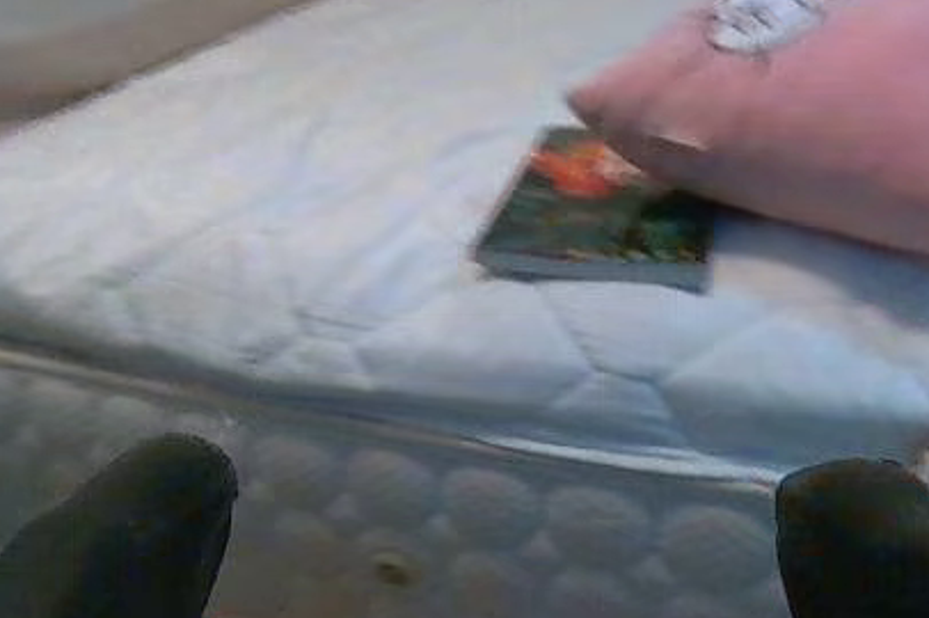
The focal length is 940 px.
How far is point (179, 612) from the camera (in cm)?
8.7
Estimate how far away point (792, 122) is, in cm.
48.0
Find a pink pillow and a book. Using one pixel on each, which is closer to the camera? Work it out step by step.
Pink pillow: at (886, 88), depth ≈ 46.0 cm
Book: at (582, 216), depth ≈ 58.3 cm
Compare the depths: 46.0 < 58.3
Closer to the camera: pink pillow
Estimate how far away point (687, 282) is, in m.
0.518
